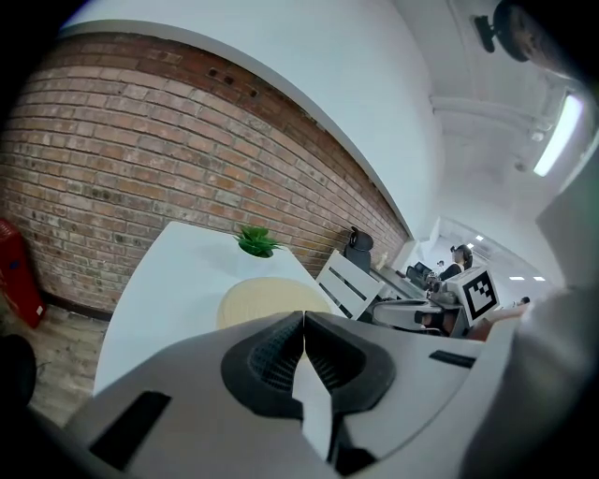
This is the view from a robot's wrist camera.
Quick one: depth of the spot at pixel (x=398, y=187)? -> 1.084 m
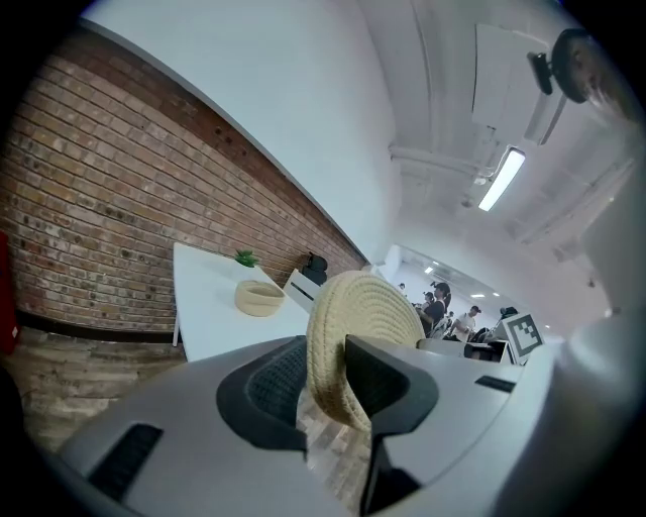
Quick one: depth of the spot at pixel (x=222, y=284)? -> 0.606 m
